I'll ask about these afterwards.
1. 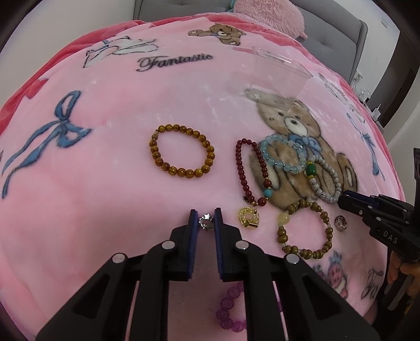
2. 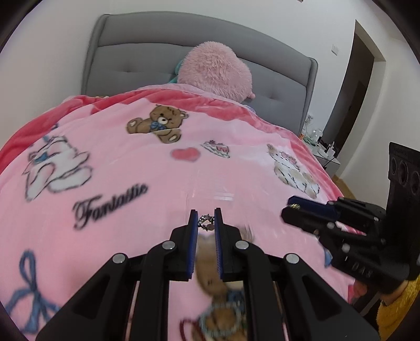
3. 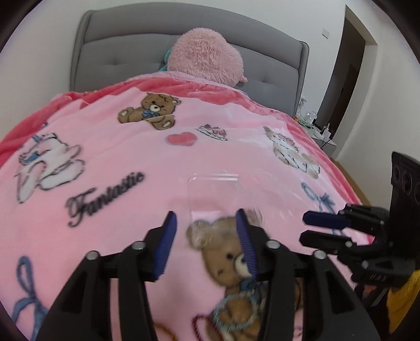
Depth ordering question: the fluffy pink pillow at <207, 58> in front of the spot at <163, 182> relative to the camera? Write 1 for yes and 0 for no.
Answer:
0
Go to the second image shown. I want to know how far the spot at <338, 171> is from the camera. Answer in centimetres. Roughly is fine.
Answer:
179 cm
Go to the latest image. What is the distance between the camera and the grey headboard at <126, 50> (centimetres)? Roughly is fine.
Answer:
60 cm
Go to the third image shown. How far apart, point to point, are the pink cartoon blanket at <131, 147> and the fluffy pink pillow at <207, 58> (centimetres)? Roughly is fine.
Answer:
58 cm
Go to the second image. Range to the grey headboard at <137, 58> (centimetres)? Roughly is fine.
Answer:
67 cm
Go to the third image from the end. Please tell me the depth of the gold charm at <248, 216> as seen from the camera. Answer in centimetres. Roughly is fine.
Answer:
13 cm
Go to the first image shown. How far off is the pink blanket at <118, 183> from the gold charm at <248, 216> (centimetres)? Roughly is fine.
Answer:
11 cm
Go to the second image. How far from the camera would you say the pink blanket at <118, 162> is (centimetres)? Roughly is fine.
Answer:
33 cm
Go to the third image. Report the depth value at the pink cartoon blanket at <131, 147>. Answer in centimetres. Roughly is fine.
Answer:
33 cm
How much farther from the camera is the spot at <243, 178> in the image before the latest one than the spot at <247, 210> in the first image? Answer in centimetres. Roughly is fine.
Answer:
28 cm
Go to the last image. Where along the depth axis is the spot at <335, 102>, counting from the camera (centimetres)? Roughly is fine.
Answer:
268 cm
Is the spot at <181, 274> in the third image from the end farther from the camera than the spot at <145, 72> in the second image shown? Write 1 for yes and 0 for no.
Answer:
0
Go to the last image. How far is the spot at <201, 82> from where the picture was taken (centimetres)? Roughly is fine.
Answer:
63 cm
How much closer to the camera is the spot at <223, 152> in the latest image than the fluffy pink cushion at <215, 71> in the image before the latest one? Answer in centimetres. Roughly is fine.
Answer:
25 cm
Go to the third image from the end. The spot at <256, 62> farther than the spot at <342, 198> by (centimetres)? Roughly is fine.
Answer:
3 cm
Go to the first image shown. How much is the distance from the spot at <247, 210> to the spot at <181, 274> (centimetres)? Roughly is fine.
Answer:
8 cm
